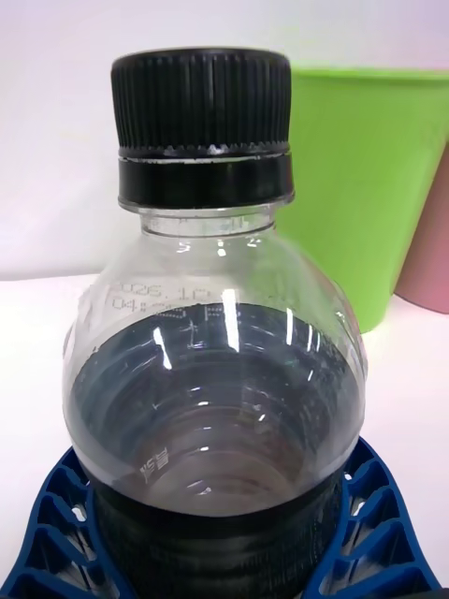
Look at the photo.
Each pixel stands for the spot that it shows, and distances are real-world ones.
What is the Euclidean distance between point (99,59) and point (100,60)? 0.1 cm
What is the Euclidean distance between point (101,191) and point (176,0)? 19.7 cm
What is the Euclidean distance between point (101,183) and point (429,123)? 32.3 cm
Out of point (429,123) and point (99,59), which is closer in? point (429,123)
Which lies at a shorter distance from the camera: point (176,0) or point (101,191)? point (176,0)
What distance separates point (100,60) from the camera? 35.1 cm
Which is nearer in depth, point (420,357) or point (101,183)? point (420,357)
